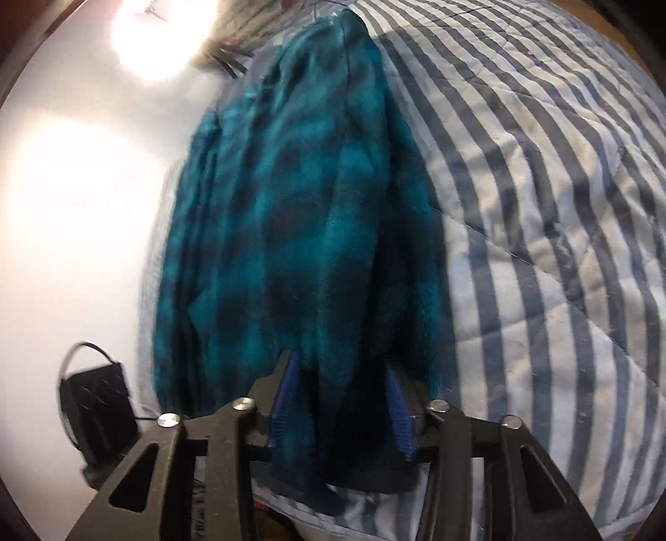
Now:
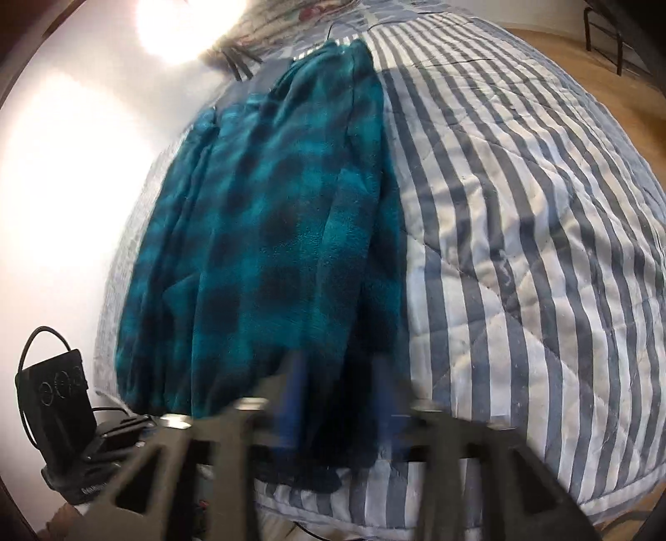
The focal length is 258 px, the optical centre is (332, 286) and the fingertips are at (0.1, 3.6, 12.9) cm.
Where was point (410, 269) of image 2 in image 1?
[450, 256]
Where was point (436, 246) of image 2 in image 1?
[478, 225]
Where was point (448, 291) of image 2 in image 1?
[498, 280]
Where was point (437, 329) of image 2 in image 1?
[489, 329]
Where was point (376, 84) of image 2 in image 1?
[372, 47]
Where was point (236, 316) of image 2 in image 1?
[247, 324]
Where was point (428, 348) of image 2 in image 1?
[481, 354]
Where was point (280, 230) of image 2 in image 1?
[285, 224]
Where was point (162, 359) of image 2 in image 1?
[196, 378]
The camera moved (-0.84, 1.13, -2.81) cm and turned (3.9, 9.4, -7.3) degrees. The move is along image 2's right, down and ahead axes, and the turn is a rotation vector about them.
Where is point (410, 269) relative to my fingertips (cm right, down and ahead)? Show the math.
In image 1: (450, 256)
Lens distortion: small
Without the rotation = (450, 256) rotated by (-3.9, -9.4, 7.3) degrees = (403, 287)
Disparity in y = 287 - 269 = 18 px
Pixels from centre = 287 - 286 = 1 px
Depth = (focal length * move down - pixels from centre * move ahead) / disparity = (258 * 1.13 - 1 * (-2.81)) / 18 = (291.54 - (-2.81)) / 18 = 294.35 / 18 = 16.4 cm
Right of the camera ~ 5.1 cm
Down from the camera ~ -1.2 cm
From the fingertips = (right, down, depth) - fingertips = (5.1, -1.2, 16.4) - (0.1, 3.6, 12.9) = (5.0, -4.8, 3.5) cm
Between the fingers? no
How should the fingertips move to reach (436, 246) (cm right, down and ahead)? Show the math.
In image 1: (478, 225)
Lens distortion: too large to triangulate
Depth ~ 16.1 cm
Right of the camera ~ 6.9 cm
Down from the camera ~ -2.7 cm
From the fingertips = (right, down, depth) - fingertips = (6.9, -2.7, 16.1) - (0.1, 3.6, 12.9) = (6.8, -6.3, 3.2) cm
Between the fingers? no
